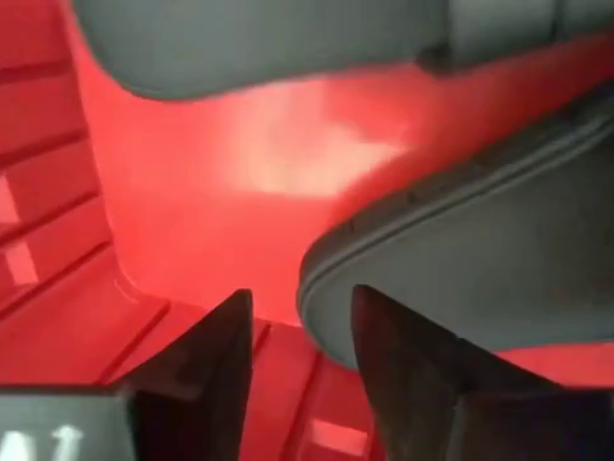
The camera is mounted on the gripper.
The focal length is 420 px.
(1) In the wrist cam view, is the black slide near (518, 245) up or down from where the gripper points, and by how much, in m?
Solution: up: 0.009 metres
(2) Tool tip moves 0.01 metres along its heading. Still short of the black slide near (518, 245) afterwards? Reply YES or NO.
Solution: YES
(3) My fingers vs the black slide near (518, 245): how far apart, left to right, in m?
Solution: right: 0.066 metres
